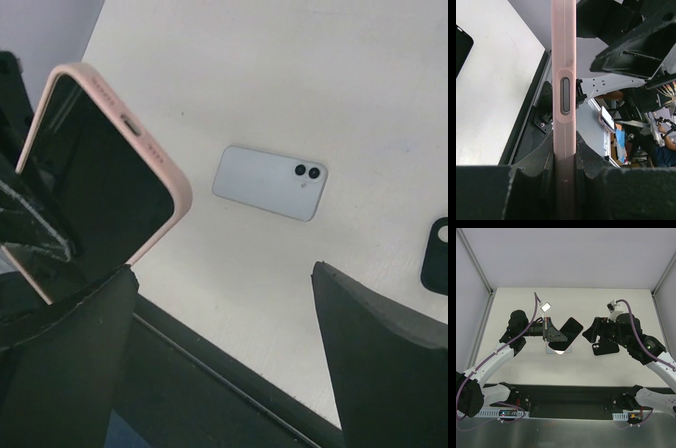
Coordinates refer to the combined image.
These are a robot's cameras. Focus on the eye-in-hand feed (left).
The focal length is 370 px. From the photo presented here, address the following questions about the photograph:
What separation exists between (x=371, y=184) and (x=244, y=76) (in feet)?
0.77

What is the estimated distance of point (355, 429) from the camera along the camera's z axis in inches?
3.98

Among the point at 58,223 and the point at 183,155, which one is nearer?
the point at 58,223

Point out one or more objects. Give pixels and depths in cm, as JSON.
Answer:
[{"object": "dark screen", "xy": [95, 177], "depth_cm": 17.1}, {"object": "pale blue phone", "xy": [270, 182], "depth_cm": 45.6}, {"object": "white table", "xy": [375, 103], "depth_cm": 41.3}]

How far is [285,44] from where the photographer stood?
0.48m

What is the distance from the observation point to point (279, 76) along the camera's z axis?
1.576 ft

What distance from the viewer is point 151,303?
20.72 inches

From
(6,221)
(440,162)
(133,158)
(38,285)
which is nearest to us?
(133,158)

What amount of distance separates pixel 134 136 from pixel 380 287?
0.33m

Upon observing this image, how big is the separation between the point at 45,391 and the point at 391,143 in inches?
16.12

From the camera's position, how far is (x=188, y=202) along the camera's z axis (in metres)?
0.15

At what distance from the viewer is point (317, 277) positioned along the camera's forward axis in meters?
0.14

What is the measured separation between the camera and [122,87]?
2.054 ft

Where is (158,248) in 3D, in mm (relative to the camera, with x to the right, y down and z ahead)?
(-96, 36, 534)

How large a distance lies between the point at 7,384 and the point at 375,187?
1.308ft

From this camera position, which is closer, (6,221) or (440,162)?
(6,221)

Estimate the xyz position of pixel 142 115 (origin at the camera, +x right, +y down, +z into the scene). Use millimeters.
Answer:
(-132, -175, 592)

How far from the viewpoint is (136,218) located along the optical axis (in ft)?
0.55
